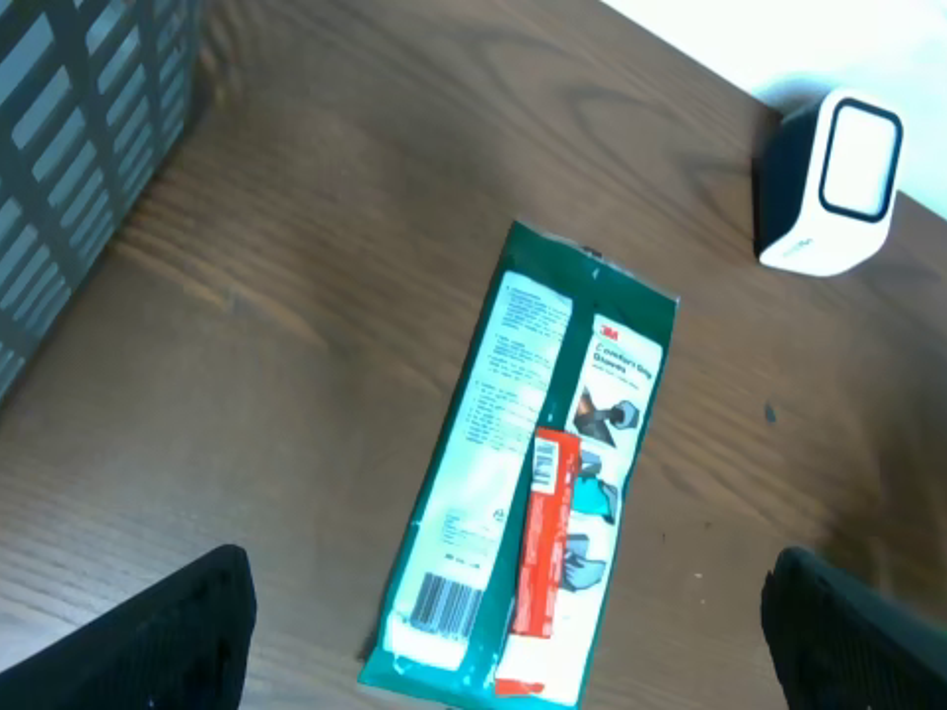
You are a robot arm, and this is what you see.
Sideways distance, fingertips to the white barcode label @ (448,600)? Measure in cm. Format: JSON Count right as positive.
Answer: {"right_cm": -3.2}
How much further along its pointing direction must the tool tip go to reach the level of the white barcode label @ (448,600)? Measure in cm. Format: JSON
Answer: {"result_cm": 19.7}
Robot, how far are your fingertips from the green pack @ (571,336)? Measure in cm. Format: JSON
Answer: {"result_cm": 34.2}
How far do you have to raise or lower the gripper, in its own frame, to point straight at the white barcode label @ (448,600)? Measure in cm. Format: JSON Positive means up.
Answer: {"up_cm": -21.5}
